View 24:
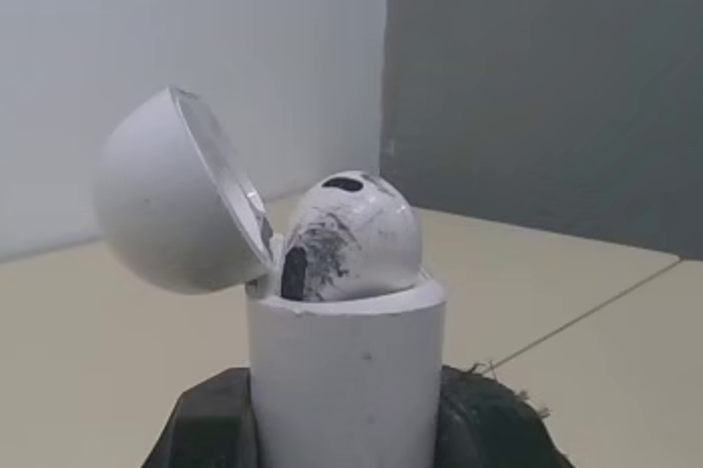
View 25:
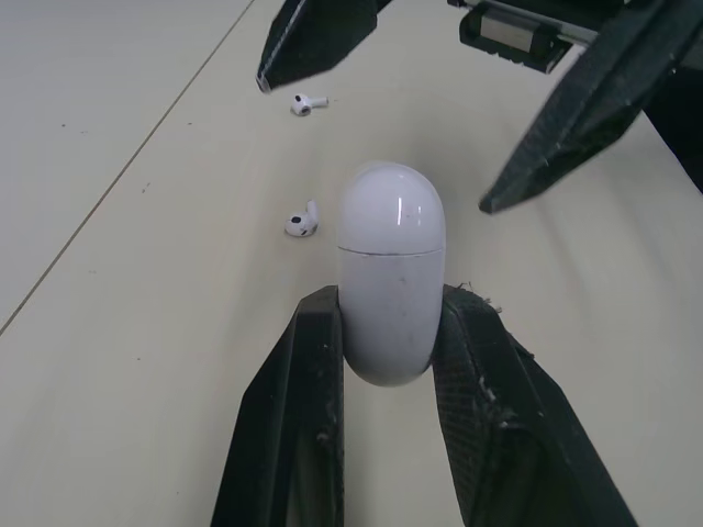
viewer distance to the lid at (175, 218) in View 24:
7.4 cm
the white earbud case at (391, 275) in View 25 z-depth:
7.4 cm
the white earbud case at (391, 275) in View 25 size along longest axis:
4.2 cm
